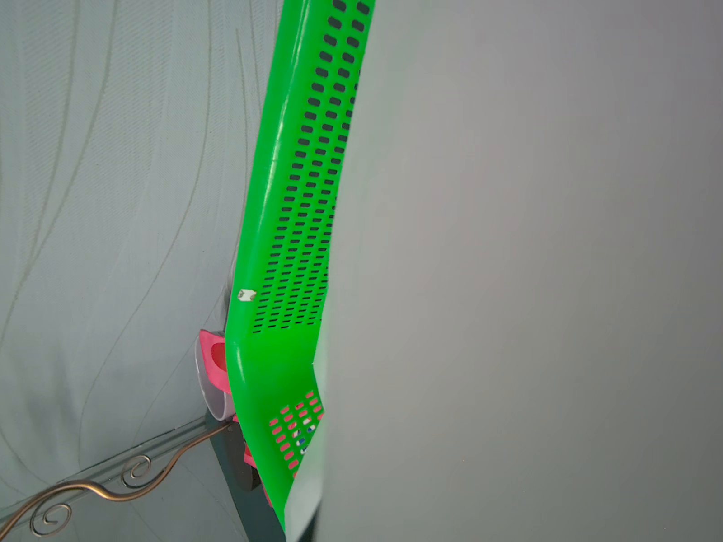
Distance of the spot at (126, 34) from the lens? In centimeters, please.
27.3 centimeters

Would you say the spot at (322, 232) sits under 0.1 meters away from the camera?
no

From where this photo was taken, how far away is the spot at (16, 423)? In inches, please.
19.4 inches

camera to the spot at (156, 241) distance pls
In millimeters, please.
423 millimeters

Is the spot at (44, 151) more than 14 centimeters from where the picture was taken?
yes

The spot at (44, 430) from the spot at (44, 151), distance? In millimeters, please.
480 millimeters

